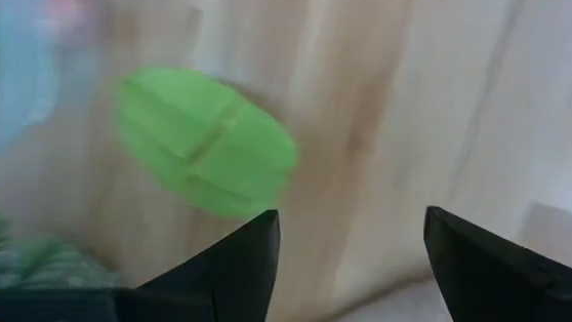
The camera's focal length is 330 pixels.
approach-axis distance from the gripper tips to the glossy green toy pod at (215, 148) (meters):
0.016
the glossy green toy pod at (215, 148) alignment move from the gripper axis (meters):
left 0.047, up 0.021
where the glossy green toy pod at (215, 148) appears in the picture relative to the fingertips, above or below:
above
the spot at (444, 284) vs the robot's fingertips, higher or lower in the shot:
lower
